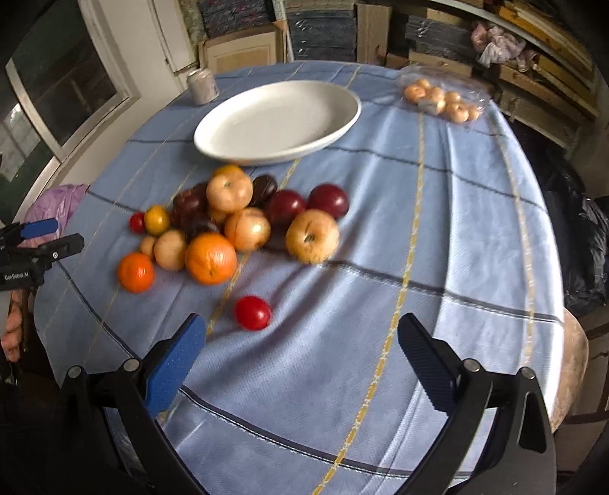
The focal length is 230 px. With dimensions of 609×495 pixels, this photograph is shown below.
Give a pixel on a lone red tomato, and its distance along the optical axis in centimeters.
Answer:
(252,312), 17.7 centimeters

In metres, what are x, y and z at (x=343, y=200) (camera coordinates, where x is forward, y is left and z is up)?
(0.211, -0.040, 0.047)

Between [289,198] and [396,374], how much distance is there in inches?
6.99

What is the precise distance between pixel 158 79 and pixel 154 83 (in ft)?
0.14

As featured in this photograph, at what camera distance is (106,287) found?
0.23 meters

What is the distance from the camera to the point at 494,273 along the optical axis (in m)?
0.18

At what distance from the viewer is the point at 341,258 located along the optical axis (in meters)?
0.21

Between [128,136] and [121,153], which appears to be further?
[128,136]

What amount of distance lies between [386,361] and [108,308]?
32.2cm

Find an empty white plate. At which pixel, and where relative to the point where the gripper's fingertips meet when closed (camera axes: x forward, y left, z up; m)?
(278, 122), offset (0.204, 0.038, 0.242)

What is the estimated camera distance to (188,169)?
316 millimetres

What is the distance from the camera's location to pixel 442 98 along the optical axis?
29.9 centimetres

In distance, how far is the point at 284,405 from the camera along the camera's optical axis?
0.16 m

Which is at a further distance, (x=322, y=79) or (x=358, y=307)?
(x=322, y=79)

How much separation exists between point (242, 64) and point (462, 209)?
148.7 centimetres

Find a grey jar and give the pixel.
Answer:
(201,85)

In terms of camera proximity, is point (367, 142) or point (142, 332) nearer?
point (142, 332)

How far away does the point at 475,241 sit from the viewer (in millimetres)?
196

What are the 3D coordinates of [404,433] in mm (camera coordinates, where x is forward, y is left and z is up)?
(129, -81, -144)

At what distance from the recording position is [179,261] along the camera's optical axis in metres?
0.22
